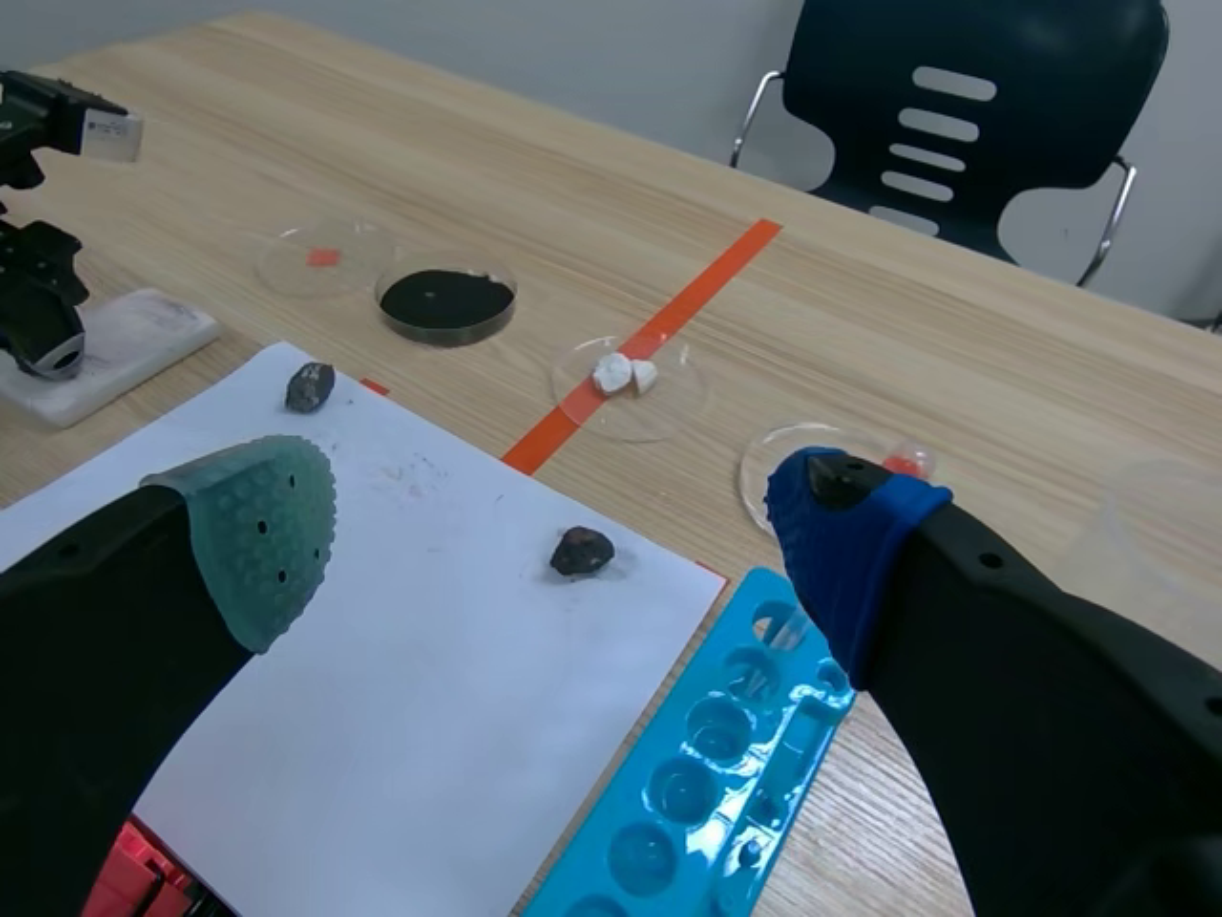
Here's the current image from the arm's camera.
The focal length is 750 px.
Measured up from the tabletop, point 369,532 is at 0.000 m.
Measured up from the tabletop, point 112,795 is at 0.196 m.
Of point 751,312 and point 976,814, point 976,814 is higher.
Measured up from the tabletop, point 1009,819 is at 0.206 m.
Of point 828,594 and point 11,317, point 828,594 is higher.
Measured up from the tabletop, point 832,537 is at 0.205 m.
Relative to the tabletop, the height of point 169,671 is 0.200 m.
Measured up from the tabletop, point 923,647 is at 0.207 m.
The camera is 0.288 m above the tabletop.
